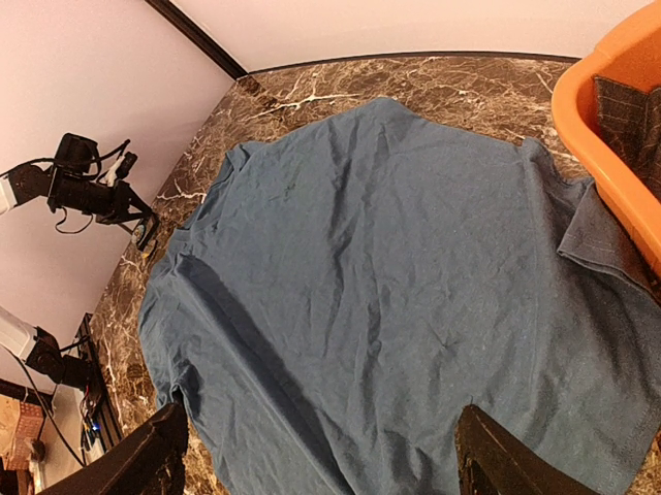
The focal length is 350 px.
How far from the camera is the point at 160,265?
0.556m

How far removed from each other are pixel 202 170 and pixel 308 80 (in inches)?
10.25

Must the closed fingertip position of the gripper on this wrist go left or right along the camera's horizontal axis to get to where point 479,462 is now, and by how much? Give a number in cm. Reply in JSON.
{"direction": "right", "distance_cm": 4.2}

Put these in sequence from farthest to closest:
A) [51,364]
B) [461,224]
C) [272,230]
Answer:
1. [51,364]
2. [272,230]
3. [461,224]

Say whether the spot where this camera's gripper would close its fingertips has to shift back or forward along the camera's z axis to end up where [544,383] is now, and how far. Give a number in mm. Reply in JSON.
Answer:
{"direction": "forward", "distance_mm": 88}

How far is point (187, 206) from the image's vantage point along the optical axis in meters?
0.614

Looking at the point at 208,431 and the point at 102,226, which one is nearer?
the point at 208,431

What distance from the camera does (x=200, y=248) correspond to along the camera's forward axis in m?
0.504

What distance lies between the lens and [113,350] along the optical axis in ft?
1.880

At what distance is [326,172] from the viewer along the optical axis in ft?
1.250

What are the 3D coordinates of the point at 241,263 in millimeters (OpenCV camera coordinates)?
(-100, 19, 437)

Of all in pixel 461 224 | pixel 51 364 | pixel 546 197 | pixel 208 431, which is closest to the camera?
pixel 546 197

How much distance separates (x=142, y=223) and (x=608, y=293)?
779mm

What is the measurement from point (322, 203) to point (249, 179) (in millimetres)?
133

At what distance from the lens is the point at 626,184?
0.408ft

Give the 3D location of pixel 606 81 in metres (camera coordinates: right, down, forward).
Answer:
(0.177, -0.103, 0.153)

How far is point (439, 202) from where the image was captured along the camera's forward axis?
30.7 centimetres

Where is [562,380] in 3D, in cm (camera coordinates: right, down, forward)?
(15.3, 8.4, 17.8)

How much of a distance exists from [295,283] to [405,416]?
6.92 inches

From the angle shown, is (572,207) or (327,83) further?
(327,83)

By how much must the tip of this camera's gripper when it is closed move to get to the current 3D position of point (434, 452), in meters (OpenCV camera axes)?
(0.081, 0.095, 0.123)

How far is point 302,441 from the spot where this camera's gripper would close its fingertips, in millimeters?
207

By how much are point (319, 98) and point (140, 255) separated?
0.462 m

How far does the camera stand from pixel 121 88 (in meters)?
0.658

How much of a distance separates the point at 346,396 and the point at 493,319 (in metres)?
0.134

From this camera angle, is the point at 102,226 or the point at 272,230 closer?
the point at 272,230

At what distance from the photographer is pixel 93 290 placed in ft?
2.466
